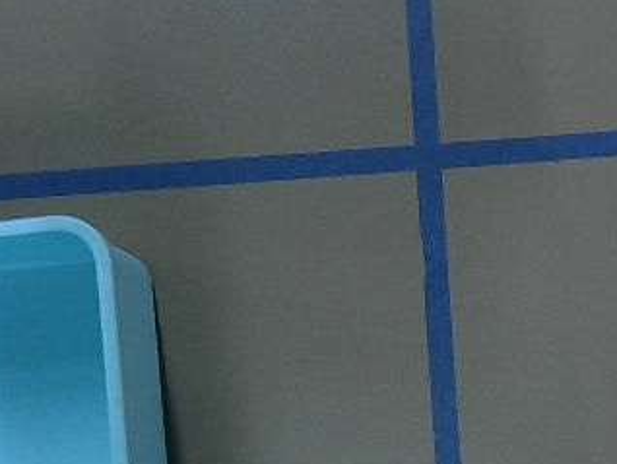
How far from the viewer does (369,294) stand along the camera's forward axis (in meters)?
0.36

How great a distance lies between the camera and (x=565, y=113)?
356 millimetres

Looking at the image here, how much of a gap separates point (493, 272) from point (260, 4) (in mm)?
142

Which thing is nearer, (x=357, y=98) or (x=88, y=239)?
(x=88, y=239)

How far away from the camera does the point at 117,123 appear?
36.0 centimetres

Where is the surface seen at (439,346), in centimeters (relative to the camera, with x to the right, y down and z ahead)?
(5.2, 4.6, 35.5)

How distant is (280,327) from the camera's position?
0.36 metres

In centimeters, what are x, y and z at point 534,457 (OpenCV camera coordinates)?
(9.0, 9.0, 35.3)

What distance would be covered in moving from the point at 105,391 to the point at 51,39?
0.465 ft

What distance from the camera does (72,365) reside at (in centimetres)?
35.5

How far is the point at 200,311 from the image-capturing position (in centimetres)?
35.7

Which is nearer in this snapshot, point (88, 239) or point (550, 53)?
point (88, 239)

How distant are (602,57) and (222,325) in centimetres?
18.5

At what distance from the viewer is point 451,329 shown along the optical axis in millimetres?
355

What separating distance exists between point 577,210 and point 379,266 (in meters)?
0.08

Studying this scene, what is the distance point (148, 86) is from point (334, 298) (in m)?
0.11

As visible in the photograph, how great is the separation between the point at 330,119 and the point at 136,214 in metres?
0.09

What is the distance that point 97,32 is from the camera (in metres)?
0.36

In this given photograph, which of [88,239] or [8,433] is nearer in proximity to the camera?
[88,239]

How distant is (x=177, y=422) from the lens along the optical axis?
356mm

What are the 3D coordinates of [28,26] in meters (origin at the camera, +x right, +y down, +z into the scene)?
(-0.112, -0.082, 0.362)
